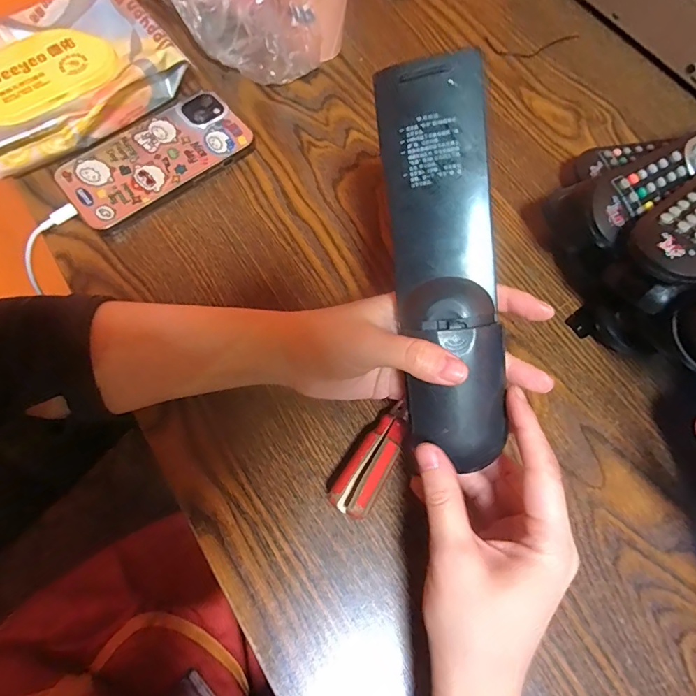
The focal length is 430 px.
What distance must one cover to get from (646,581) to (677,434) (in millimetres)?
96

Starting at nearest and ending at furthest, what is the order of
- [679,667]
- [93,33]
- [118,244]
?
[679,667], [118,244], [93,33]

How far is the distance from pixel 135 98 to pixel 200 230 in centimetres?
13.1

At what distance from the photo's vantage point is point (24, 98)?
1.093 feet

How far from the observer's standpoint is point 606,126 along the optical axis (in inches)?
14.99

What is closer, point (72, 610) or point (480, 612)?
point (480, 612)

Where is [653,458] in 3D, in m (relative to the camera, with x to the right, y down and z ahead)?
(0.201, 0.072, 0.282)

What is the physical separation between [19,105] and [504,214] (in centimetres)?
38.8

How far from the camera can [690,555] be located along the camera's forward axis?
10.28 inches

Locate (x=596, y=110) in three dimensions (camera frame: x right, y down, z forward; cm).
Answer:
(22.4, -21.3, 38.6)

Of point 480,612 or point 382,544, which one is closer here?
point 480,612

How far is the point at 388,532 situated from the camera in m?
0.261

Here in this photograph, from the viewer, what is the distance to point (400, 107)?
20.4 cm

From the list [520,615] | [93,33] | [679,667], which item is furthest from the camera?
[93,33]

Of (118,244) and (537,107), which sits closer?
(118,244)

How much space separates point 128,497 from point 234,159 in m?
0.392

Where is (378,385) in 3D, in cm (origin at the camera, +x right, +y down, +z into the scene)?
(1.8, 2.2, 25.8)

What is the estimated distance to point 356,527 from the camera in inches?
10.30

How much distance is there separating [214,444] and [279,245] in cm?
15.5

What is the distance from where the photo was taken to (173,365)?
247 mm

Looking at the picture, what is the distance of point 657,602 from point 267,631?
0.228 m

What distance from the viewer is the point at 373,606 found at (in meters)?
0.248

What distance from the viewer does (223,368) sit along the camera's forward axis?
0.251 m
